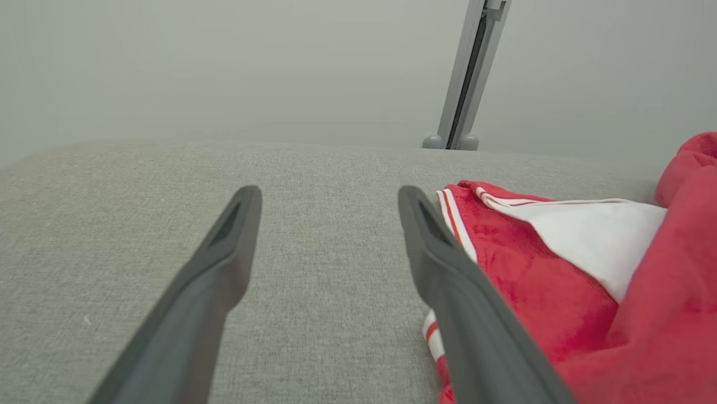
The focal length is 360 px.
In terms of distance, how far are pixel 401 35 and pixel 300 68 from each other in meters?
0.190

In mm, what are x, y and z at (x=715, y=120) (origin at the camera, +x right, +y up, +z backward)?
(809, 183, -812)

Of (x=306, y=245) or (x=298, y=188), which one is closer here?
(x=306, y=245)

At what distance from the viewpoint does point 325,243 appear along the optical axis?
26.0 centimetres

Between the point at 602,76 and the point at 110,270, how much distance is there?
87.5 centimetres

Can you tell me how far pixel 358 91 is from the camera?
679 mm

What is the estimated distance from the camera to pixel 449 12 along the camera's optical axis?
0.618 metres

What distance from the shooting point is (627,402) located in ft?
0.542

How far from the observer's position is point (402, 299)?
0.225m

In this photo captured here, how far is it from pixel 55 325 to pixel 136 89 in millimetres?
562

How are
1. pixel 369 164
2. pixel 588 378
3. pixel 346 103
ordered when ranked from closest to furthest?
pixel 588 378, pixel 369 164, pixel 346 103

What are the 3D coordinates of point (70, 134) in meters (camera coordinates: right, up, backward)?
(-0.550, 0.128, -0.646)

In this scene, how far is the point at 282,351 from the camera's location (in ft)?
0.628

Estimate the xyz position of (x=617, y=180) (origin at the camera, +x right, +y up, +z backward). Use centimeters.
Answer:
(27.9, 2.4, -39.7)

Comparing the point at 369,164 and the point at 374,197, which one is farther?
the point at 369,164

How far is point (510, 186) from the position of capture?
0.354 meters

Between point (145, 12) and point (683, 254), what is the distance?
0.718m

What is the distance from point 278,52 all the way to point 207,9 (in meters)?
0.134

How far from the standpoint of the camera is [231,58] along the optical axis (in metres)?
0.612

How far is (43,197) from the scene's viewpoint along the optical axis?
281mm

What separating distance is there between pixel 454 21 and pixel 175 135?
0.565 metres

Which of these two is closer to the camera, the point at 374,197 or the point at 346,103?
the point at 374,197

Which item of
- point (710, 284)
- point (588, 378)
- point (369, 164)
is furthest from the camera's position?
point (369, 164)
